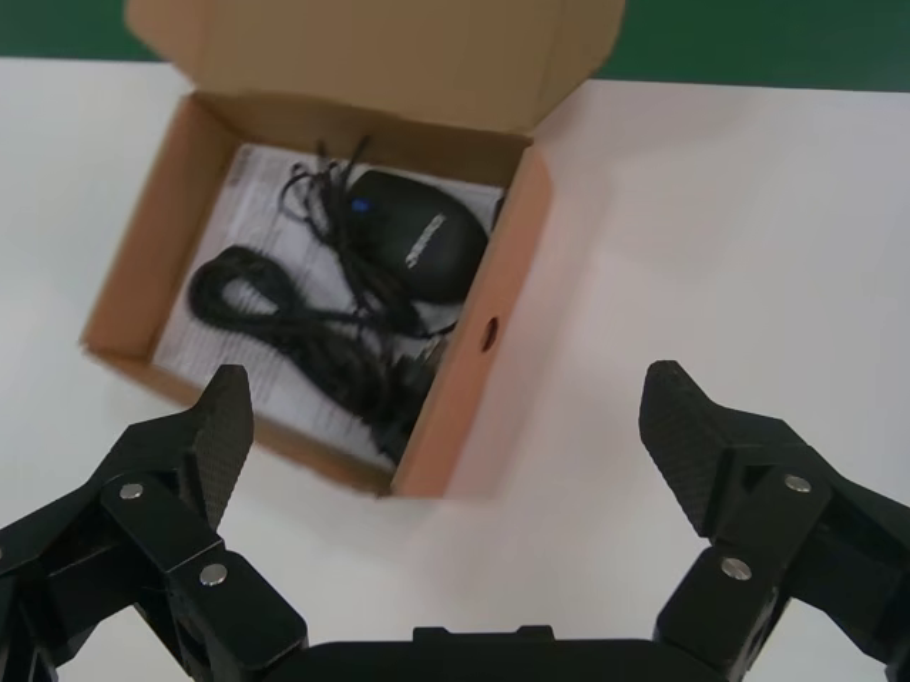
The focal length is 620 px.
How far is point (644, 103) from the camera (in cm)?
33.6
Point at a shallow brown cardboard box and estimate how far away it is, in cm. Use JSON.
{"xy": [436, 76], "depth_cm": 32.3}
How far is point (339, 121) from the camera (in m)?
0.365
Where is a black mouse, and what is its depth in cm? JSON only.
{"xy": [419, 232], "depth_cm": 34.5}
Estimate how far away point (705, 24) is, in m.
1.006
